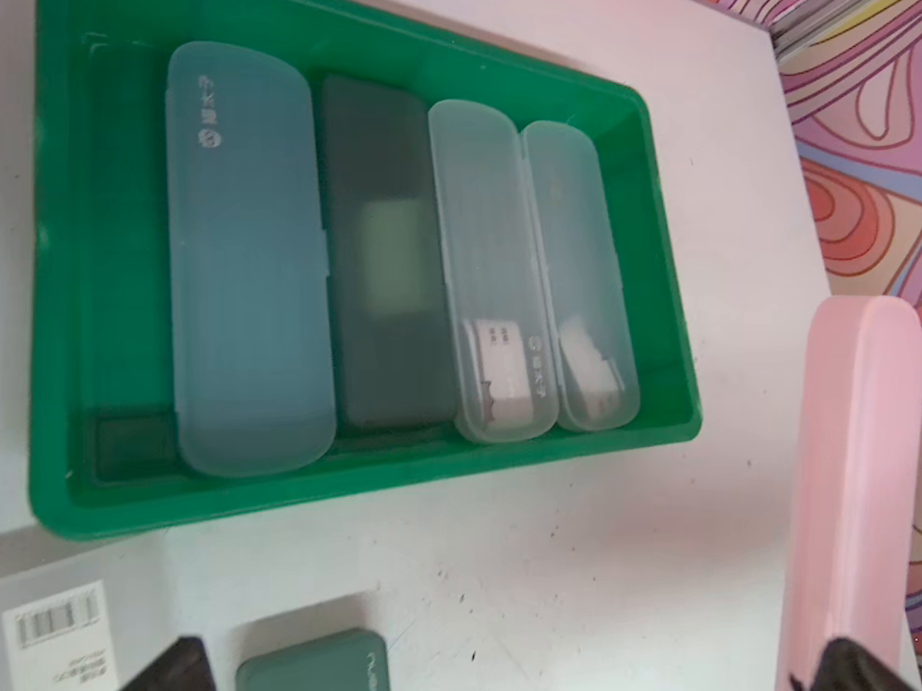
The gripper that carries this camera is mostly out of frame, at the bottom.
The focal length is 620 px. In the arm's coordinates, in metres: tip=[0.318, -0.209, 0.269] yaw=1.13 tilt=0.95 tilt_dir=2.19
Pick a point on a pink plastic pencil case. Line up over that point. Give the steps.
Pink plastic pencil case: at (867, 338)
Going straight down, the gripper lands at: (206, 587)
Error right in the picture: about 0.141 m
Error up in the picture: about 0.076 m
Picture right, in the arm's axes = (cos(yaw), sin(yaw)) = (cos(1.13), sin(1.13)) = (0.427, 0.904)
Picture up, in the arm's axes = (-sin(yaw), cos(yaw)) = (-0.904, 0.427)
Move = error right * picture right + error up * picture up = 0.141 * (0.427, 0.904) + 0.076 * (-0.904, 0.427) = (-0.008, 0.160) m
New position = tip + move = (0.318, -0.209) + (-0.008, 0.160) = (0.310, -0.049) m
Distance to move = sqrt((-0.008)^2 + 0.160^2) = 0.160 m
Lined up before the move (within 0.02 m)? 0.160 >= 0.02, so no
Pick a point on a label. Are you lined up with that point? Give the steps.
Label: at (54, 630)
Going straight down, the gripper lands at: (206, 587)
Error right in the picture: about -0.057 m
Error up in the picture: about -0.013 m
Picture right, in the arm's axes = (cos(yaw), sin(yaw)) = (cos(1.13), sin(1.13)) = (0.427, 0.904)
Picture up, in the arm's axes = (-sin(yaw), cos(yaw)) = (-0.904, 0.427)
Move = error right * picture right + error up * picture up = -0.057 * (0.427, 0.904) + (-0.013) * (-0.904, 0.427) = (-0.013, -0.057) m
New position = tip + move = (0.318, -0.209) + (-0.013, -0.057) = (0.305, -0.266) m
Distance to move = sqrt((-0.013)^2 + (-0.057)^2) = 0.058 m
Lined up (within 0.02 m)? 0.058 >= 0.02, so no
